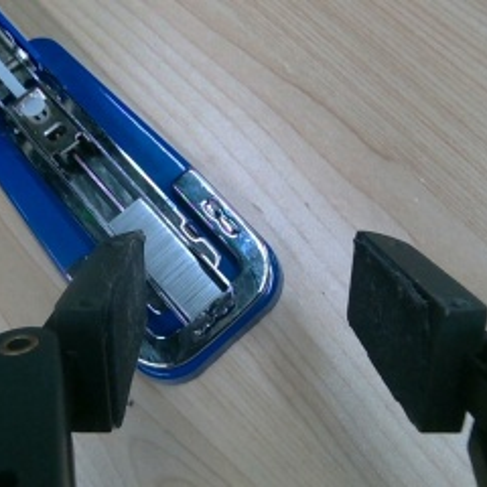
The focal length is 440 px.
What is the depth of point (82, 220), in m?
0.142
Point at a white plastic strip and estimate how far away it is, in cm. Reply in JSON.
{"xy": [11, 84], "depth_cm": 14.0}
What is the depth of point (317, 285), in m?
0.148
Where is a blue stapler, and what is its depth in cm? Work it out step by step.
Pixel: (96, 181)
Edges: (19, 208), (135, 116)
Apparent size = sqrt((135 - 19)^2 + (208 - 116)^2) = 148 px
True size ≈ 5.0 cm
Depth = focal length * true size / apparent size = 440 * 5.0 / 148 = 14.9 cm
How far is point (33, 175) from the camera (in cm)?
14.7
